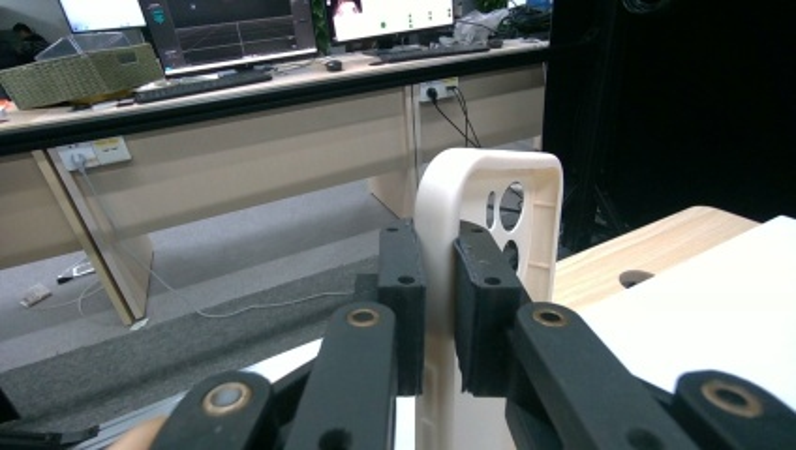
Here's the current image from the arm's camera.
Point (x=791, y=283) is 0 mm above the table.
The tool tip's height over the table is 241 mm.
